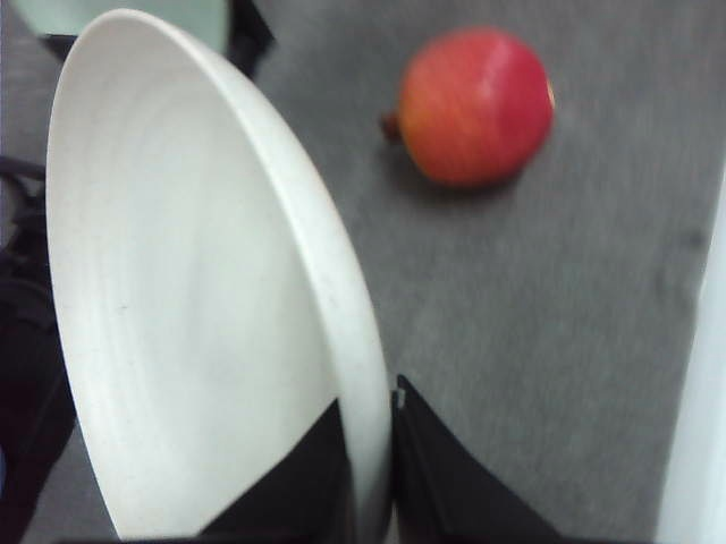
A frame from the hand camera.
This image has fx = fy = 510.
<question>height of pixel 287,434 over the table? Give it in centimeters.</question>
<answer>11.9 cm</answer>
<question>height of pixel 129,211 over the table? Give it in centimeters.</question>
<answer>12.3 cm</answer>
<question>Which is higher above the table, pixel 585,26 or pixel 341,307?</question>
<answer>Pixel 341,307</answer>
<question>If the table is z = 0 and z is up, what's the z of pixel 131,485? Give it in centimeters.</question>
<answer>7.7 cm</answer>
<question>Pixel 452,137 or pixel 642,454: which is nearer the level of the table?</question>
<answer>Pixel 642,454</answer>
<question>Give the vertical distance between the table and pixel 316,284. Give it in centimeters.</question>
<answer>19.5 cm</answer>
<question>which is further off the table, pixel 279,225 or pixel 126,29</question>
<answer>Pixel 126,29</answer>
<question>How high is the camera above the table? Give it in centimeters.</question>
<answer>26.5 cm</answer>
